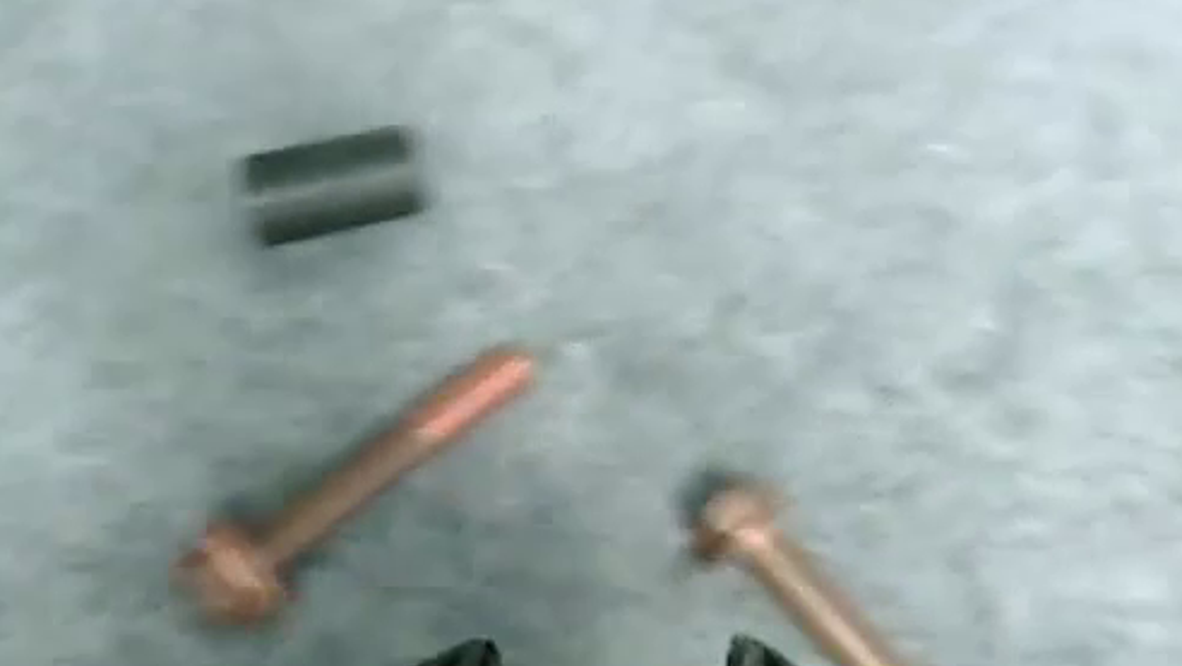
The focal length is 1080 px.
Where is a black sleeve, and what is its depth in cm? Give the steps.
Location: (335, 183)
Edge pixels: (244, 203), (421, 168)
Size in pixels = sqrt((421 - 244)**2 + (203 - 168)**2) = 180 px
Real size ~ 3.4 cm
Depth = focal length * real size / size in pixels = 1080 * 3.4 / 180 = 20.4 cm
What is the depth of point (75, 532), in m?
0.180
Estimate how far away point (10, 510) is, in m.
0.180
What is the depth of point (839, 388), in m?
0.219
